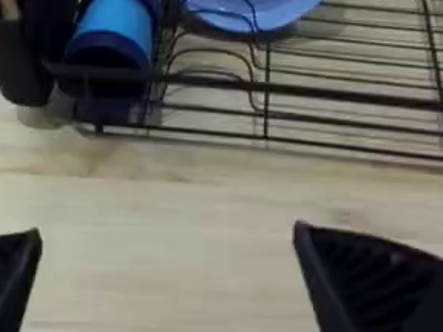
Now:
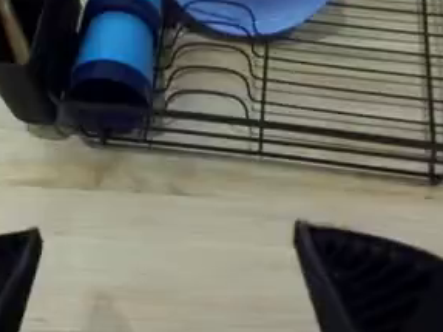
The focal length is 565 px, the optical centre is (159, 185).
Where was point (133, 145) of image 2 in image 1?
[130, 134]
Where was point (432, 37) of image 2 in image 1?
[437, 34]
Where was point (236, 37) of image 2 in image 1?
[237, 35]
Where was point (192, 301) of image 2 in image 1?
[194, 290]
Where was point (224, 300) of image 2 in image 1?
[230, 288]
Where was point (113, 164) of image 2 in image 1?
[108, 152]
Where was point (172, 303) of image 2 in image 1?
[172, 291]
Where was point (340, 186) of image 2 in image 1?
[352, 173]
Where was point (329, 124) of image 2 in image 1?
[336, 114]
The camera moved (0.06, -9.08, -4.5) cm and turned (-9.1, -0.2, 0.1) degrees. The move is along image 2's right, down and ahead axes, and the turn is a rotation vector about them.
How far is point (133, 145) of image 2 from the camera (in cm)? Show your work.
Match in image 1: (130, 134)
Lens distortion: small
With the camera's turn undone = (130, 134) rotated by (9.1, 0.2, -0.1) degrees = (131, 41)
Shift in y = 41 - 145 = -104 px
Pixels from centre = 41 - 185 = -144 px
Depth = (focal length * move down - pixels from centre * move ahead) / shift = (565 * (-9.08) - (-144) * (-4.5)) / (-104) = (-5130.2 - 648) / (-104) = -5778.2 / (-104) = 55.6 cm
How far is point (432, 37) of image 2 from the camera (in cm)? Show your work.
Match in image 1: (437, 34)
Lens distortion: small
With the camera's turn undone = (437, 34) rotated by (9.1, 0.2, -0.1) degrees = (455, -68)
Shift in y = -68 - 37 = -105 px
Pixels from centre = -68 - 185 = -253 px
Depth = (focal length * move down - pixels from centre * move ahead) / shift = (565 * (-9.08) - (-253) * (-4.5)) / (-105) = (-5130.2 - 1138.5) / (-105) = -6268.7 / (-105) = 59.7 cm
